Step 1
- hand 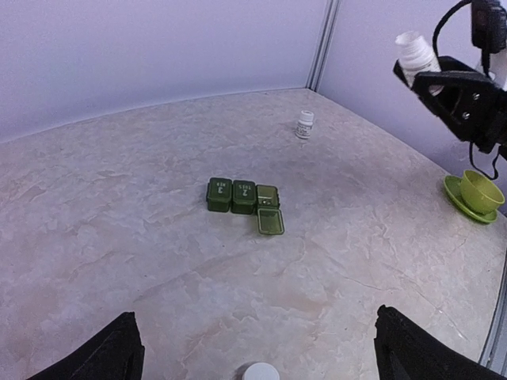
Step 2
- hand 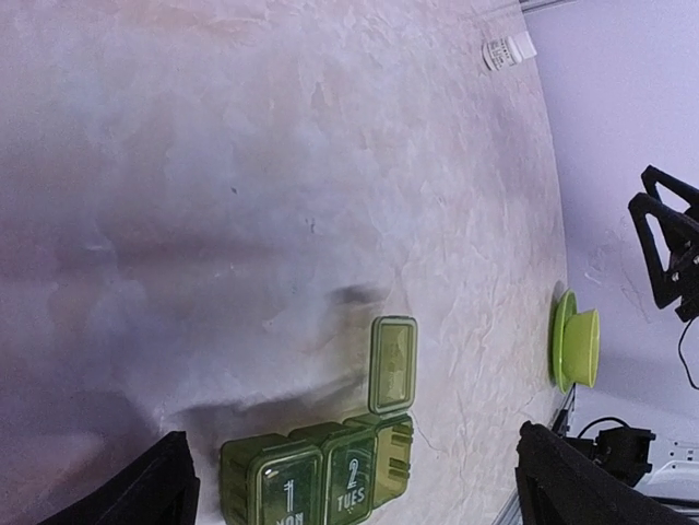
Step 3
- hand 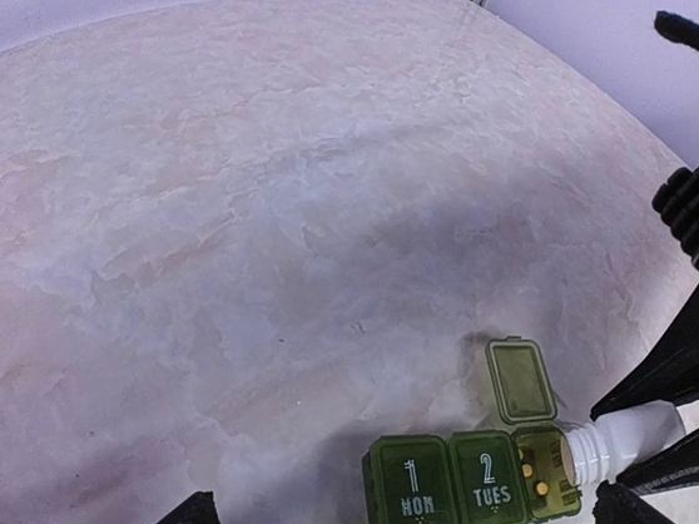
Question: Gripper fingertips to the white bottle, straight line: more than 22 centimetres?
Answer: no

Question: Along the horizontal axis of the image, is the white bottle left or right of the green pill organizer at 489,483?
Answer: right

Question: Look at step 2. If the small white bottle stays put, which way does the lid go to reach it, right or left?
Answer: right

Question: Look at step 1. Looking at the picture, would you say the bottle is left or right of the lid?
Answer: right

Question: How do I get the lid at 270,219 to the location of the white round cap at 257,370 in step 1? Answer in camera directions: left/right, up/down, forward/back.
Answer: 1.6 centimetres to the left; 11.0 centimetres down; 12.9 centimetres back

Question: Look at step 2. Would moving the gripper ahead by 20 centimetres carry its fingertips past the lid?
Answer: yes

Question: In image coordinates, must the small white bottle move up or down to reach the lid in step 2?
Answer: down

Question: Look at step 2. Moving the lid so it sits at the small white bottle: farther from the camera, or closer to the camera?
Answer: farther

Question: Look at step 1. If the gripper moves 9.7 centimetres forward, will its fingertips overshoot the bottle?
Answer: no

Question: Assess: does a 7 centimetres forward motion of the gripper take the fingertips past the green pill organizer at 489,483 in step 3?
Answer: yes

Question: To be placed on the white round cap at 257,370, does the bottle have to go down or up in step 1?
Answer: down

